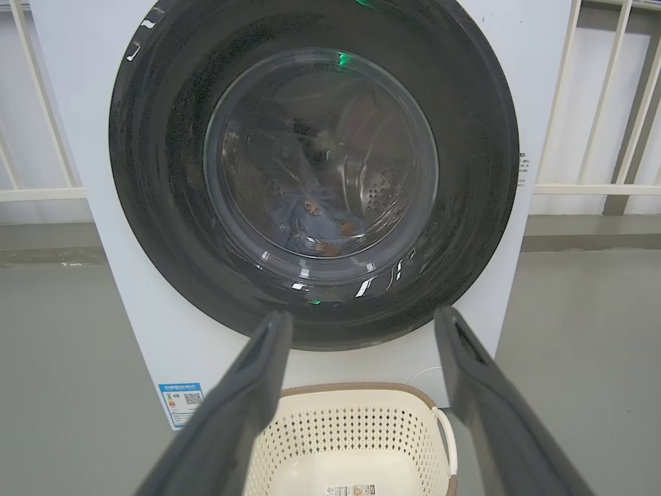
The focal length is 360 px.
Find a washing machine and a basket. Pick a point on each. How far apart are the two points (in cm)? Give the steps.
Washing machine: at (304, 134), depth ≈ 45.0 cm
Basket: at (353, 469), depth ≈ 56.4 cm
Gap across the image ≈ 49.9 cm
Depth gap = 56.4 - 45.0 = 11.4 cm
Distance = sqrt(gap across the image^2 + depth gap^2) = sqrt(49.9^2 + 11.4^2) = 51.2 cm
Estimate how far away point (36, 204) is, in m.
1.17
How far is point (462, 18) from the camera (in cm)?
34.4
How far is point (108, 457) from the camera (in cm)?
56.7
